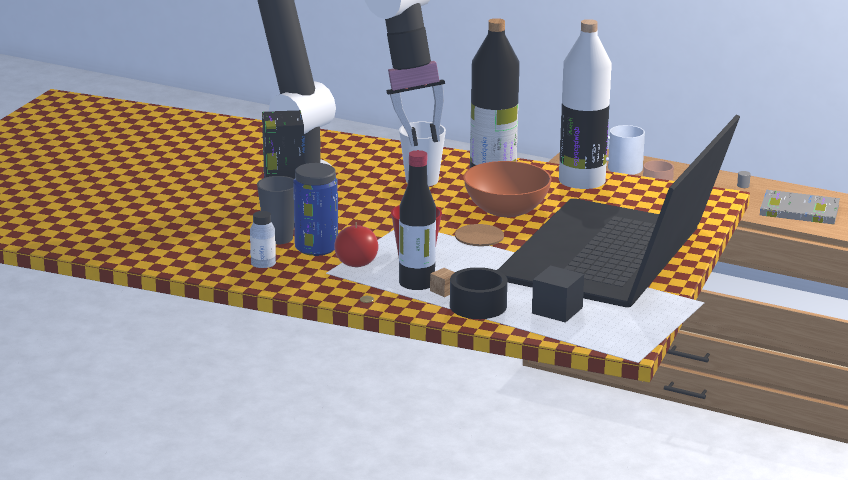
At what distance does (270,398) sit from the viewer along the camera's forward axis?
15.200ft

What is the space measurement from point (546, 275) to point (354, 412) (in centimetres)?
162.8

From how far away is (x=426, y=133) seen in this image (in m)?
3.542

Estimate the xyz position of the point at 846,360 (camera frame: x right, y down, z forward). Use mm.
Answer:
(979, 279, 4365)

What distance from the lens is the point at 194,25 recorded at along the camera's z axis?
651.1 centimetres

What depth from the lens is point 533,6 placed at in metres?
5.893

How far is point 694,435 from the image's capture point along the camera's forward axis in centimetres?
448.7

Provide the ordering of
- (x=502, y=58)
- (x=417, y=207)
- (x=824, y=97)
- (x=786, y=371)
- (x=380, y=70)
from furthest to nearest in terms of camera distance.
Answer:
1. (x=380, y=70)
2. (x=824, y=97)
3. (x=786, y=371)
4. (x=502, y=58)
5. (x=417, y=207)

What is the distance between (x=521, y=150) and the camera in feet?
20.035

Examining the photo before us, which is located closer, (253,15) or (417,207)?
(417,207)

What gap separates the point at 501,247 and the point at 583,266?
0.557ft

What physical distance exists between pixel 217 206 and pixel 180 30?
3.227m

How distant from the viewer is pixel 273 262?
319.7 cm

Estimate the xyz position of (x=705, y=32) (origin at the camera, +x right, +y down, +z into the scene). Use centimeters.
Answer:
(84.6, -62.4, 566.4)

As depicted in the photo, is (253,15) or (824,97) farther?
(253,15)

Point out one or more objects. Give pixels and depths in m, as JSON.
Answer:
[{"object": "block", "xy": [557, 293], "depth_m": 3.001}, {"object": "bowl", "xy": [507, 187], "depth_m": 3.465}]

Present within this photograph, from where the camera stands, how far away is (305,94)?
3.421 meters

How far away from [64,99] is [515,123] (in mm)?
1020
